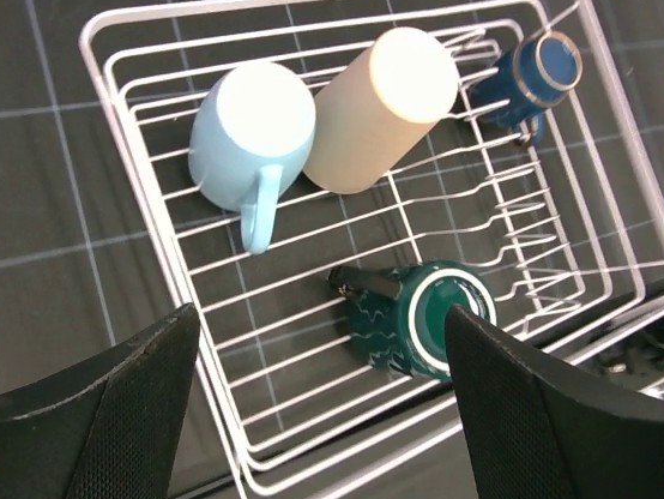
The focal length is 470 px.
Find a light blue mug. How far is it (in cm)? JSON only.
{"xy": [254, 121], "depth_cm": 26.8}
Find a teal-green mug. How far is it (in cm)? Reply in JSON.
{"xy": [398, 305], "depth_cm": 31.2}
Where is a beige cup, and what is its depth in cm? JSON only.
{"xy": [385, 101], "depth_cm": 27.1}
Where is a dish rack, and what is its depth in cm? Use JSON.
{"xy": [313, 424], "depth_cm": 38.5}
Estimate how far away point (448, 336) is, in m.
0.147
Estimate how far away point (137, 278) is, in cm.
35.7
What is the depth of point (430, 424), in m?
0.418
